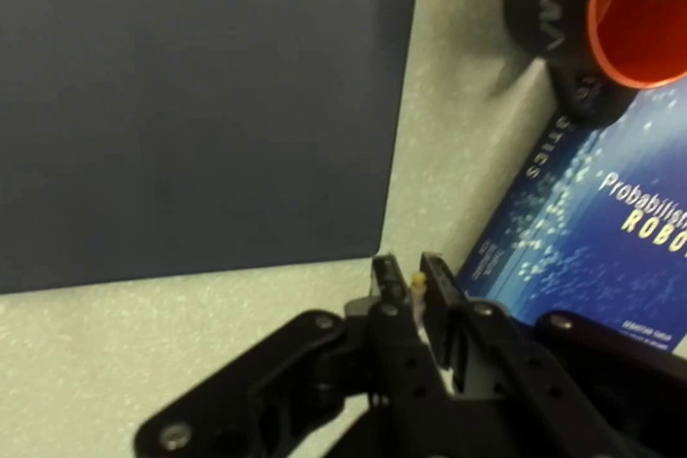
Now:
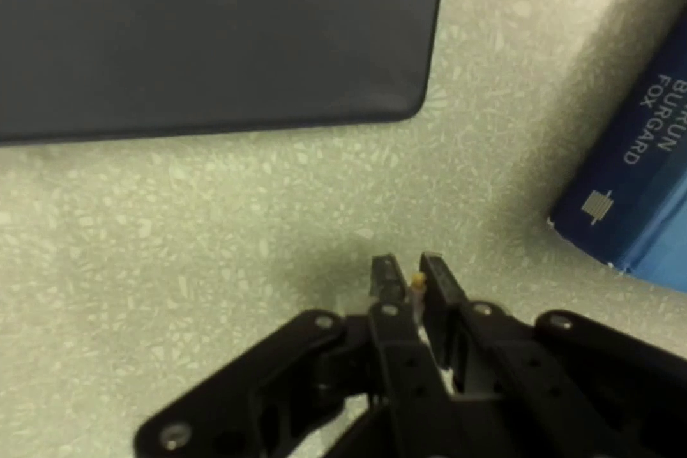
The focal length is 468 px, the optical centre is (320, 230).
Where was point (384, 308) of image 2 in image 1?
on the gripper
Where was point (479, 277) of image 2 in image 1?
hidden
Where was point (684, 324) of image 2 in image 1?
hidden
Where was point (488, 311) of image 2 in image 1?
on the gripper
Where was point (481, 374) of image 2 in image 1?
on the gripper
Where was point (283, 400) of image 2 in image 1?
on the gripper
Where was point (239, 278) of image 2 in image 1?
hidden
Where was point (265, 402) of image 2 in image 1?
on the gripper
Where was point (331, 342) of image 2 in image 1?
on the gripper
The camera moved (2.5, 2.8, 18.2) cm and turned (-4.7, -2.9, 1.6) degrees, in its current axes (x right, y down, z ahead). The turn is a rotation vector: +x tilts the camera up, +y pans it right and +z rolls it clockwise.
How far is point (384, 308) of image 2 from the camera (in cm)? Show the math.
In image 1: it moves with the camera, so can't triangulate
Estimated depth: about 12.8 cm
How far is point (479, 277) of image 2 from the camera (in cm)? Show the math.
In image 1: hidden, so can't triangulate
Estimated depth: about 20.4 cm
